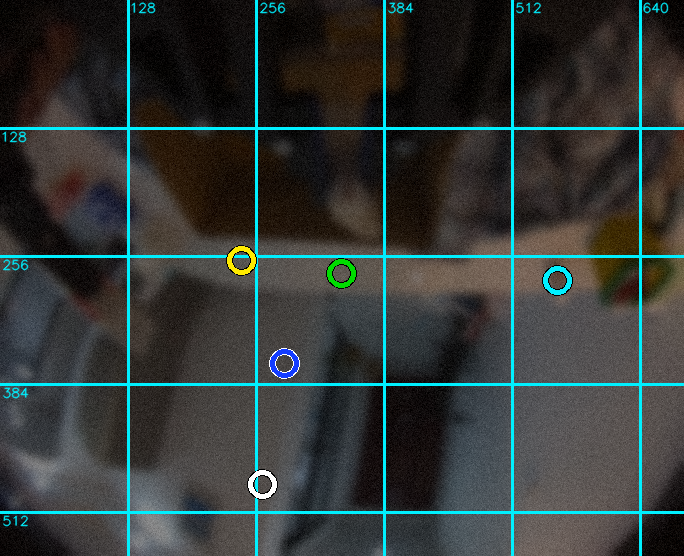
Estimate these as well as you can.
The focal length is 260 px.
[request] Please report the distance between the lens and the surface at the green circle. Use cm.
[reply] 42.0
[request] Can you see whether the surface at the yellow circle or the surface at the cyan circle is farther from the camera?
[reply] surface at the yellow circle
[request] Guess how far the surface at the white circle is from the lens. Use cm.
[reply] 102.6
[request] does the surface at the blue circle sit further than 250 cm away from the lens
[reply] no
